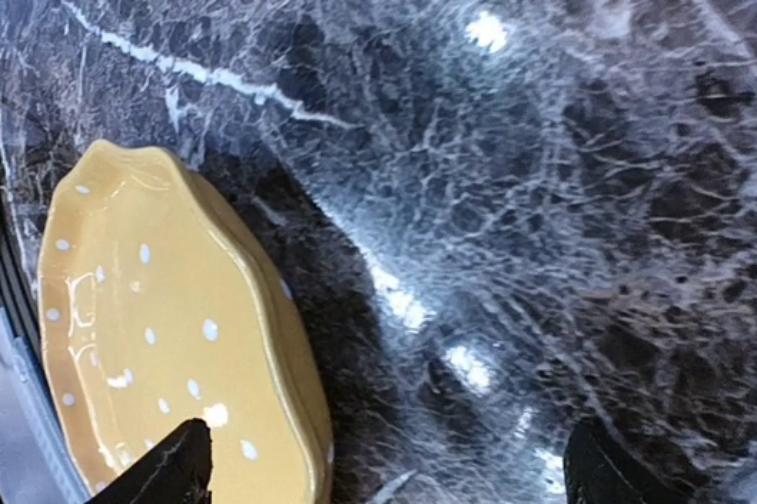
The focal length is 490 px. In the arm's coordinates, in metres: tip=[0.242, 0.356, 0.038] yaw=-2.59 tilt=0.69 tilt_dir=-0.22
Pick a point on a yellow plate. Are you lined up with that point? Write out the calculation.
Yellow plate: pixel (169, 318)
Going straight down, the gripper lands at: (443, 410)
Offset right in the image ≈ -0.102 m
Offset up in the image ≈ 0.012 m
Image right, in the arm's axes = (cos(yaw), sin(yaw)) = (cos(-2.59), sin(-2.59)) = (-0.852, -0.524)
Image up, in the arm's axes = (-sin(yaw), cos(yaw)) = (0.524, -0.852)
Move = offset right × image right + offset up × image up = -0.102 × (-0.852, -0.524) + 0.012 × (0.524, -0.852) = (0.093, 0.043) m
Goal = tip + move = (0.242, 0.356) + (0.093, 0.043) = (0.335, 0.399) m
Distance to move = √(0.093² + 0.043²) = 0.102 m
Lined up (within 0.02 m)? 0.102 ≥ 0.02, so no
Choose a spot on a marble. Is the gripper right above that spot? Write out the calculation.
Marble: pixel (523, 110)
Going straight down, the gripper lands at: (443, 410)
Offset right in the image ≈ 0.020 m
Offset up in the image ≈ 0.073 m
Image right, in the arm's axes = (cos(yaw), sin(yaw)) = (cos(-2.59), sin(-2.59)) = (-0.852, -0.524)
Image up, in the arm's axes = (-sin(yaw), cos(yaw)) = (0.524, -0.852)
Move = offset right × image right + offset up × image up = 0.020 × (-0.852, -0.524) + 0.073 × (0.524, -0.852) = (0.021, -0.073) m
Goal = tip + move = (0.242, 0.356) + (0.021, -0.073) = (0.263, 0.283) m
Distance to move = √(0.021² + (-0.073)²) = 0.076 m
Lined up (within 0.02 m)? 0.076 ≥ 0.02, so no
